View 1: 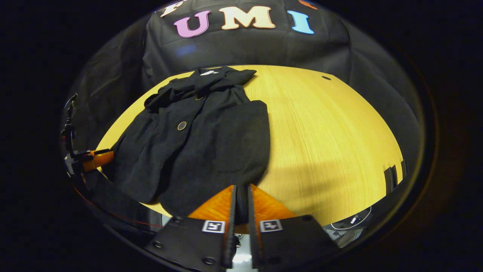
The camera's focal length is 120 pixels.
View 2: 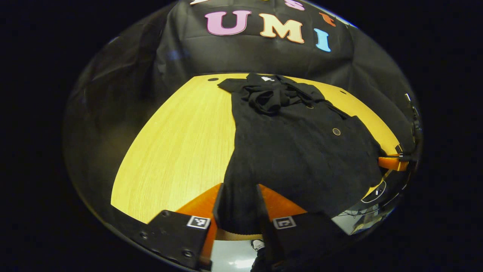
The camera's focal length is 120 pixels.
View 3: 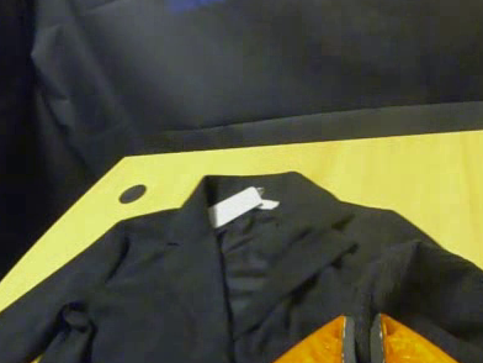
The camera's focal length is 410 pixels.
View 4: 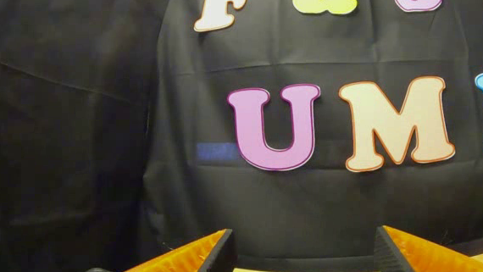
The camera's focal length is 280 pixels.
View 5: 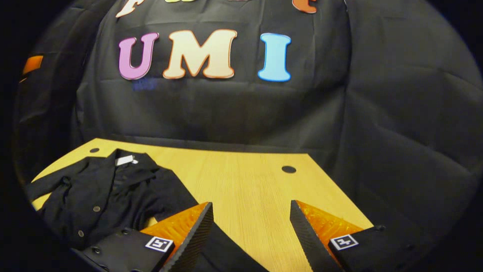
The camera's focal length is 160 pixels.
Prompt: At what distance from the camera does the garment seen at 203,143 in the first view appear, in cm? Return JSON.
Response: {"answer_cm": 18}

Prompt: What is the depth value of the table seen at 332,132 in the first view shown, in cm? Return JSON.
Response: {"answer_cm": 19}

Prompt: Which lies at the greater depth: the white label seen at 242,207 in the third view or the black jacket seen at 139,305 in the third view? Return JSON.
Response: {"answer": "white label"}

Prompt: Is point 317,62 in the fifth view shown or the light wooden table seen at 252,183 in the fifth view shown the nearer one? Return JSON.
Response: {"answer": "light wooden table seen at 252,183 in the fifth view shown"}

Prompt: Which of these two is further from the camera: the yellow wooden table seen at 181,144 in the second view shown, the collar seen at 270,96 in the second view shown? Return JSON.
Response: {"answer": "collar"}

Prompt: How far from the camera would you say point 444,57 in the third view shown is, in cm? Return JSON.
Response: {"answer_cm": 63}

